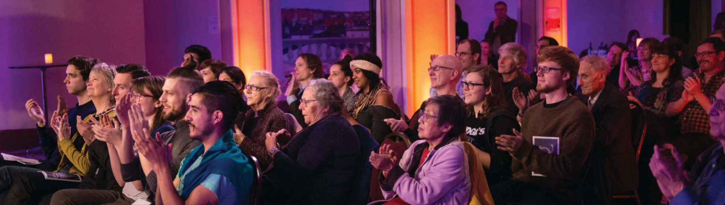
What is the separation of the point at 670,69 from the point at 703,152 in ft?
7.77

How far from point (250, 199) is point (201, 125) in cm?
33

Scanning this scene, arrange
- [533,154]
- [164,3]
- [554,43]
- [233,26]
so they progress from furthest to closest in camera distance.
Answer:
1. [164,3]
2. [233,26]
3. [554,43]
4. [533,154]

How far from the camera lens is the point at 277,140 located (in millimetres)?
3484

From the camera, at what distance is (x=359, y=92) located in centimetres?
490

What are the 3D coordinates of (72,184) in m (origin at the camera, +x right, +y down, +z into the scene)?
(-1.66, 0.47, 3.39)

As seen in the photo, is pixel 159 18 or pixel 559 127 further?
pixel 159 18

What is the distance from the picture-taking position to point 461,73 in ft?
12.9

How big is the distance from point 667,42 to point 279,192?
306 cm

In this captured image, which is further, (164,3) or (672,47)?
(164,3)

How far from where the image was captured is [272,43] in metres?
7.80

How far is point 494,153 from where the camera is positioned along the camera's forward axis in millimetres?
2891

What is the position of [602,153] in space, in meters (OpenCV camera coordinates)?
(1.21, 0.25, 2.97)

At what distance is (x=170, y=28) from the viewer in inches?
322

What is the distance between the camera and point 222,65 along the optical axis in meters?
4.82

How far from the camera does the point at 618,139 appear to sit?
2.98m

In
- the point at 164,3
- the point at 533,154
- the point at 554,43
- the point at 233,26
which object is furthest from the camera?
the point at 164,3

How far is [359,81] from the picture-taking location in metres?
4.56

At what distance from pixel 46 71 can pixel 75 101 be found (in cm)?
50

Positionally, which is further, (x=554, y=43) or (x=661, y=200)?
(x=554, y=43)

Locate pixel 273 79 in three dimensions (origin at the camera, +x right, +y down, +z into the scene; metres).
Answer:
(-0.58, -0.15, 3.85)

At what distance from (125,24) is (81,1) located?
602 millimetres

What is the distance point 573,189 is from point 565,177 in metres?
0.12
